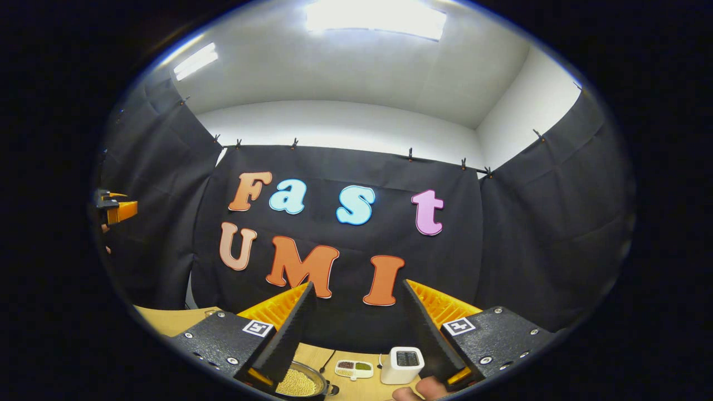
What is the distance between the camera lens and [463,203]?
0.815 metres

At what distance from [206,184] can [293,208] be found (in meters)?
0.696

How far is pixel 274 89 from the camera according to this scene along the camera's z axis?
4.863 feet

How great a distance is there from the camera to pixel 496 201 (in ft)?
2.464

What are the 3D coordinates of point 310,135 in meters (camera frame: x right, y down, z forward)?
(-0.431, -0.924, 1.618)

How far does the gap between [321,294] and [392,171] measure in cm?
72.3

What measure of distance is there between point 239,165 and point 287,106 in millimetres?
1412

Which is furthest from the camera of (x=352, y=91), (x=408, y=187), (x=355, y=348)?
(x=352, y=91)

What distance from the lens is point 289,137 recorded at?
160.0 cm

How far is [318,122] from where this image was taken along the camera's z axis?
1.673m

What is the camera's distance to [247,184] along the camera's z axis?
88.3cm

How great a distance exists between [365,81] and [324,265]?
1.942m

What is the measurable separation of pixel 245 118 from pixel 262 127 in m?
0.429

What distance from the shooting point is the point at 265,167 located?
0.915 meters

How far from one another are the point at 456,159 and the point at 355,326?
1.873 metres

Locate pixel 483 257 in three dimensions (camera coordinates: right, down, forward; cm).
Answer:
(66.0, 22.9, 74.6)

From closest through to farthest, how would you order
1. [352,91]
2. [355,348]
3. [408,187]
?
[355,348] < [408,187] < [352,91]

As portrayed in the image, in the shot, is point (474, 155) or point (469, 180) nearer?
point (469, 180)

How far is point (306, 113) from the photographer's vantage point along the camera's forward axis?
170.7 centimetres

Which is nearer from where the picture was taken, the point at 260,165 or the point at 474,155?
the point at 260,165

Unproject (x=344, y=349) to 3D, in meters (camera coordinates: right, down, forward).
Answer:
(-0.043, 0.658, 0.604)

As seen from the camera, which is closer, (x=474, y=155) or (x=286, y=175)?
(x=286, y=175)

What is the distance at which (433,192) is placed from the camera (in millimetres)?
820
